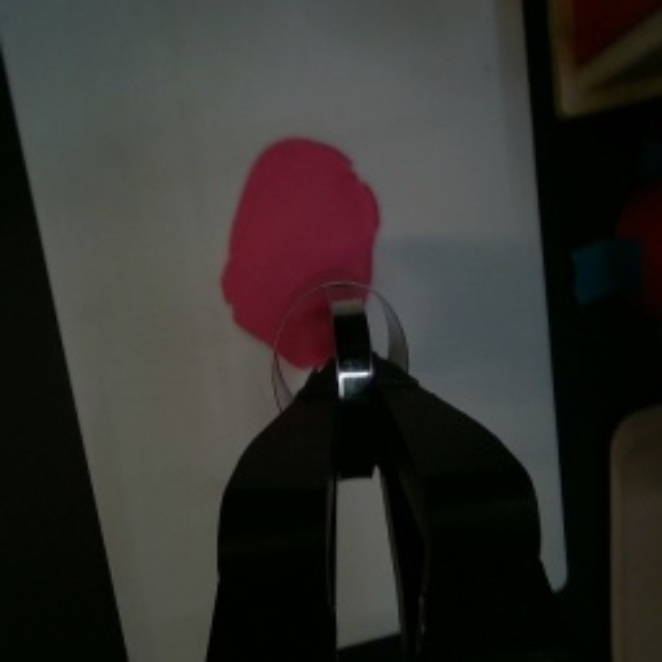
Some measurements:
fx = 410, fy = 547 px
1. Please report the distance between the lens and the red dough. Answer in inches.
approximately 9 in
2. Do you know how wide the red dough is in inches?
approximately 3 in
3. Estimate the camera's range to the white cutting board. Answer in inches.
approximately 9 in
